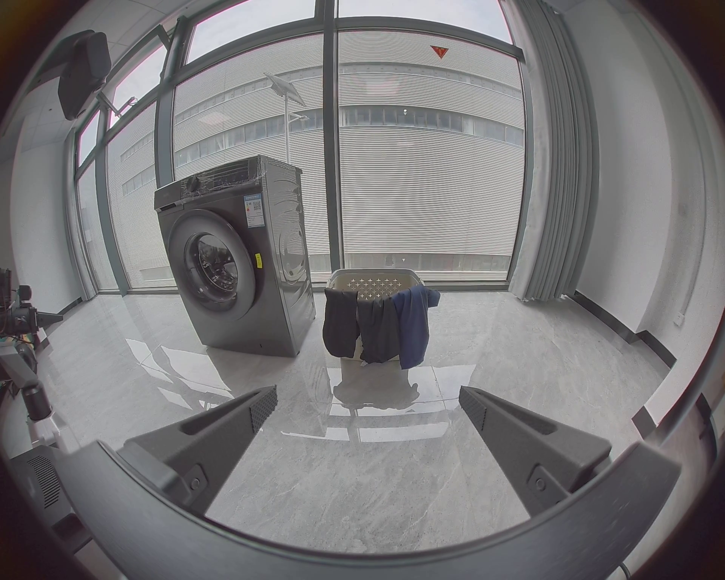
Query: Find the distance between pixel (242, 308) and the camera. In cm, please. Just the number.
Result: 74.3
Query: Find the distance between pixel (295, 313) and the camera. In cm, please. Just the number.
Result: 85.4
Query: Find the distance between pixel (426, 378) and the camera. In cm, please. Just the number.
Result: 74.5
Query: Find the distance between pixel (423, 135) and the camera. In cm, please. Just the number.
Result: 107.6
